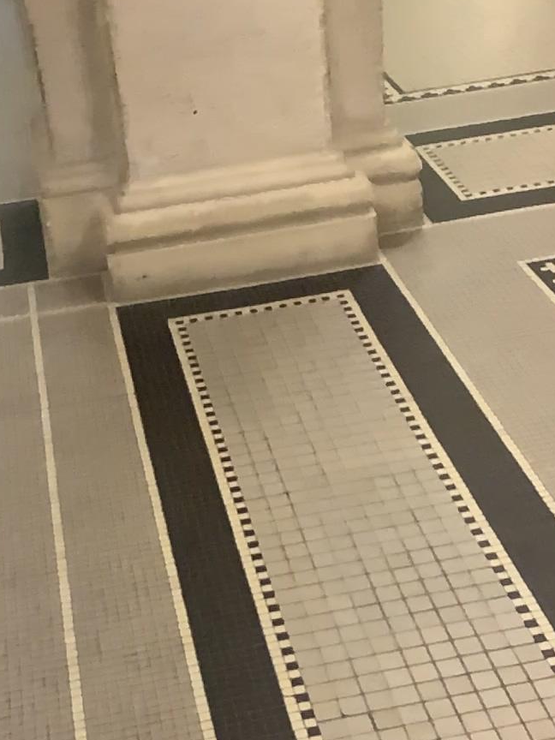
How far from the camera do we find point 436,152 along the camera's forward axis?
4273 mm

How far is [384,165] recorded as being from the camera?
146 inches

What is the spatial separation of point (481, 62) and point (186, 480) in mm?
2696

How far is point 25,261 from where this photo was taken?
3.82 meters

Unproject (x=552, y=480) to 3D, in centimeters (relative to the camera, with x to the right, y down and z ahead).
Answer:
(53, 21, 266)

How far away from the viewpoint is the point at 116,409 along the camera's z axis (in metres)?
3.06

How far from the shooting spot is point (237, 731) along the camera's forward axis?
211 centimetres

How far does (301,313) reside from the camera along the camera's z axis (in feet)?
11.3

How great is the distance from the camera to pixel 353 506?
2.64 metres

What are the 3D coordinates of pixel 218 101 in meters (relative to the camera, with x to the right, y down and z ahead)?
(-0.15, -0.67, 3.48)

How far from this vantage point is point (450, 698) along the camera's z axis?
2.14 m

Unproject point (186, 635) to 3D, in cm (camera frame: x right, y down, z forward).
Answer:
(-16, 46, 233)

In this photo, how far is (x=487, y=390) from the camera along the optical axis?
299cm
